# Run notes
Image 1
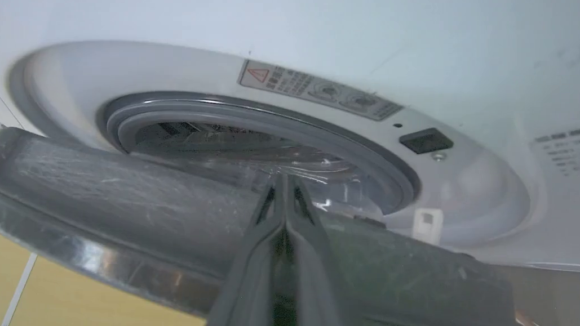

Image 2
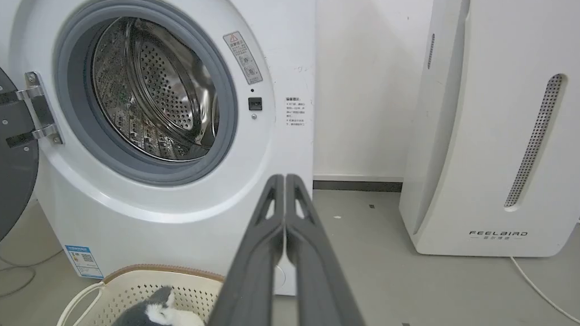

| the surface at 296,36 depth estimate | 39.4 cm |
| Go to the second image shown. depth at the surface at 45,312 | 63.4 cm |
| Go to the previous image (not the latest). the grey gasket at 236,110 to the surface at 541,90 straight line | 14.5 cm |
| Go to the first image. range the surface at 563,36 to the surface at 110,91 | 22.7 cm |
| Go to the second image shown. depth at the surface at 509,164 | 61.7 cm |
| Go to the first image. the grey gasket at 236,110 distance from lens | 17.6 cm |
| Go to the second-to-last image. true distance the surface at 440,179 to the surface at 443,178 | 0.4 cm |
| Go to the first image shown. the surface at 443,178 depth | 21.5 cm |
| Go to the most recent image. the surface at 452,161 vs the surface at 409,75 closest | the surface at 452,161 |
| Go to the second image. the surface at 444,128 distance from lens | 63.9 cm |
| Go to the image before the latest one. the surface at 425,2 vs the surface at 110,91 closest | the surface at 425,2 |
